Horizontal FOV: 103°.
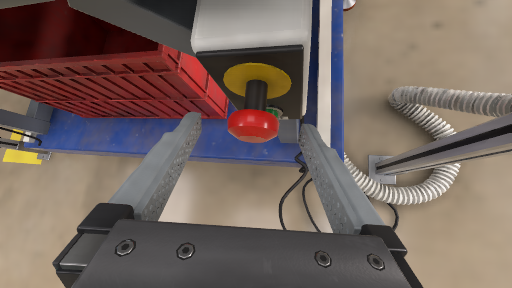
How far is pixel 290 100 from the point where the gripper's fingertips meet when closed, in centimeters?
5.1

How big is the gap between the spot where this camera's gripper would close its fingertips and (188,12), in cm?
12.9

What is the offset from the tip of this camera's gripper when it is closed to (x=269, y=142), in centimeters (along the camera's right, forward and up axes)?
(4.4, 43.8, -0.9)

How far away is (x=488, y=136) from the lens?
0.289 meters

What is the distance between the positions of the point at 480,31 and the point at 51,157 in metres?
1.953

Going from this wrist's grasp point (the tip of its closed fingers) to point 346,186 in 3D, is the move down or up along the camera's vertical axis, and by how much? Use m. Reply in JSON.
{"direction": "down", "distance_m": 0.034}

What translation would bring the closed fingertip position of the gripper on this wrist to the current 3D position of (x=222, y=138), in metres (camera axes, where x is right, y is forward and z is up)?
(-0.101, 0.472, 0.004)

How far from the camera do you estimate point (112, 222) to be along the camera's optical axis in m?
0.066

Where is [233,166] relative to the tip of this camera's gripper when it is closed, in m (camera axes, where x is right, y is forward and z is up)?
(-0.088, 0.665, -0.105)

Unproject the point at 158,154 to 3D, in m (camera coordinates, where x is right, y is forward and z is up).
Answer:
(-0.050, 0.105, -0.005)

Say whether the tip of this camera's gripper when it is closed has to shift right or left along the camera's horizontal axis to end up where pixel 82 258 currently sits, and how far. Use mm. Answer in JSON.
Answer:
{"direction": "left", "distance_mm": 44}

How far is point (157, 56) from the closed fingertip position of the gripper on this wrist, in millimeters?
279

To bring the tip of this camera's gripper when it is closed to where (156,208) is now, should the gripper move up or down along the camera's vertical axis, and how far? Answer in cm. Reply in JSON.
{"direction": "down", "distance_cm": 4.1}

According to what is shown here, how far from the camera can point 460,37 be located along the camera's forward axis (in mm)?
759

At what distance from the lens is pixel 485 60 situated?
72.5 cm

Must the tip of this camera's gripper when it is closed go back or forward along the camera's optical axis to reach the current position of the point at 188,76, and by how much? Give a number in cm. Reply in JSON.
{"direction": "forward", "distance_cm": 27.2}

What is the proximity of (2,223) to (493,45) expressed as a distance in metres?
2.257

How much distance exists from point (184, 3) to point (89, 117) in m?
0.797

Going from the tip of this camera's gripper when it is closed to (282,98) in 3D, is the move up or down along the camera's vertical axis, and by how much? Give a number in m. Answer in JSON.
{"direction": "up", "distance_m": 0.028}

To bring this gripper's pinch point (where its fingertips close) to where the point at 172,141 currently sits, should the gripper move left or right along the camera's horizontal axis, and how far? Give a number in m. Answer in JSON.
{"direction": "left", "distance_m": 0.044}
